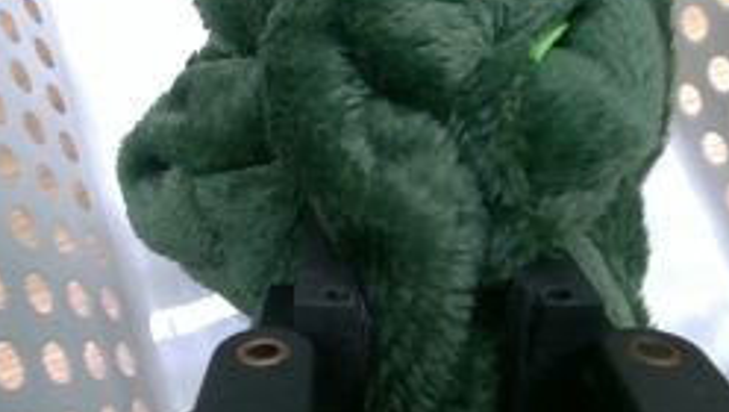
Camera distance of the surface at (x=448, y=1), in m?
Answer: 0.080 metres
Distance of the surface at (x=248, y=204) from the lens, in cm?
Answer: 9.6 centimetres
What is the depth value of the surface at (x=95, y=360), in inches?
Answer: 5.4 inches
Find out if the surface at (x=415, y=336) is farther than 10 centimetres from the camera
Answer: no
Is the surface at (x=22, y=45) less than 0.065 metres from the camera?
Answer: no
